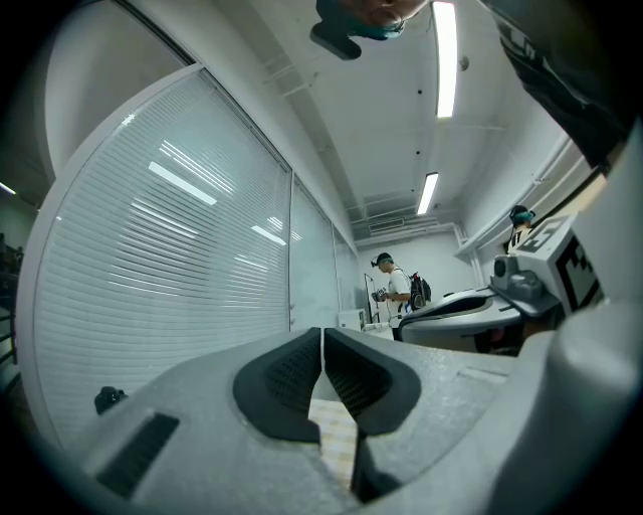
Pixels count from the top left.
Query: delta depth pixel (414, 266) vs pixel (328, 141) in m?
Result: 1.55
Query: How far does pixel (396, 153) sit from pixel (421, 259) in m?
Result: 2.70
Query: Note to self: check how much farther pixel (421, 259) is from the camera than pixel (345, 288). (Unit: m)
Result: 1.21
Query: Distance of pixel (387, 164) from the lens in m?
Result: 2.37
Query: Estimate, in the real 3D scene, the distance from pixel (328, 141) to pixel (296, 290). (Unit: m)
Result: 2.28
